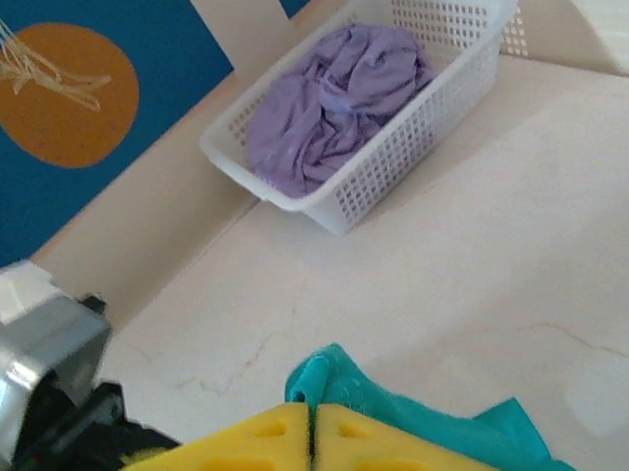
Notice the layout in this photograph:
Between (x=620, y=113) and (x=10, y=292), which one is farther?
(x=620, y=113)

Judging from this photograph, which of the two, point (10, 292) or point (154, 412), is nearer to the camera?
point (10, 292)

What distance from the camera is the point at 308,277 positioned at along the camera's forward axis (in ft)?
1.839

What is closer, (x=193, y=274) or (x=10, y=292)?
(x=10, y=292)

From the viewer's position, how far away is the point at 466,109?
59.3 cm

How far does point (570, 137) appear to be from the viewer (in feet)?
1.713

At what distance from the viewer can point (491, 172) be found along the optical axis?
1.768 ft

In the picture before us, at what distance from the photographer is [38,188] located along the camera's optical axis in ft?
1.902

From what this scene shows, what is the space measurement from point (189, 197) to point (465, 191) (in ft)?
1.250

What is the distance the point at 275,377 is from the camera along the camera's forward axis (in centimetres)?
49.6

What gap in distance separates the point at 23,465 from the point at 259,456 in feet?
0.533

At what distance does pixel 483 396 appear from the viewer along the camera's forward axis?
39.9 cm

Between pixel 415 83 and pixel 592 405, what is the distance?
41.9 cm

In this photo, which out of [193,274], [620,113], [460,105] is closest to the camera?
[620,113]

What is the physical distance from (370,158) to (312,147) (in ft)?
0.386

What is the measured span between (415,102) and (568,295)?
232mm

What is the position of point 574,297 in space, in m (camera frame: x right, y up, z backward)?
(0.220, -0.053, -0.416)

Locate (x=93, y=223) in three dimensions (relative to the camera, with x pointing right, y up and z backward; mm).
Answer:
(-287, 15, -635)

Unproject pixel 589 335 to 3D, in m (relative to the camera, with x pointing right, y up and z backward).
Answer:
(0.221, -0.080, -0.392)

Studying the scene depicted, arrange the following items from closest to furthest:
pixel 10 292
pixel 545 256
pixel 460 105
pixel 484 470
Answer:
pixel 484 470
pixel 10 292
pixel 545 256
pixel 460 105

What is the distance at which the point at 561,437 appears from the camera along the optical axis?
35.6 cm

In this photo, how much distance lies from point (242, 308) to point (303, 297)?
0.080 m

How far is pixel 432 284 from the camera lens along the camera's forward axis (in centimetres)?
48.5
